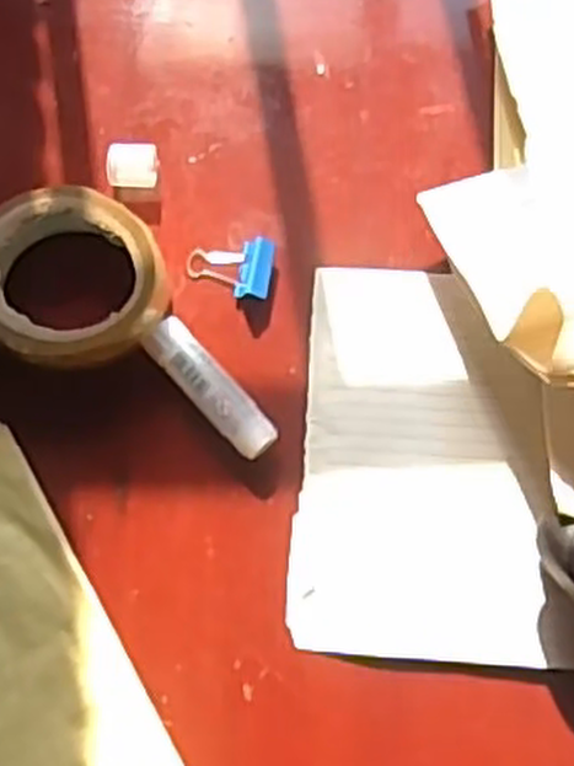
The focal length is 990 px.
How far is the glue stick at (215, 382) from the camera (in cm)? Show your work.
Endpoints: (154, 326), (268, 450)
Physical size ≈ 8.9 cm
Size in pixels = √((268 - 154)² + (450 - 326)²) = 168 px
Depth = focal length · physical size / size in pixels = 990 · 8.9 / 168 = 52.4 cm
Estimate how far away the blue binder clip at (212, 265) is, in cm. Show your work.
Endpoints: (186, 269), (275, 269)
Physical size ≈ 4.9 cm
Size in pixels = 275 - 186 = 89 px
Depth = focal length · physical size / size in pixels = 990 · 4.9 / 89 = 54.5 cm
